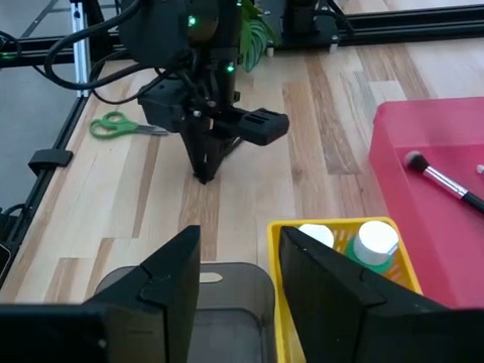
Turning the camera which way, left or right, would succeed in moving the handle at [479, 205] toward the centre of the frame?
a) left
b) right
b
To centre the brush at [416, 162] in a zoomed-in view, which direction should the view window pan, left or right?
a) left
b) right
b
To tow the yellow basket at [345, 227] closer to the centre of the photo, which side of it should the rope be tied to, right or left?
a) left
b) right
a
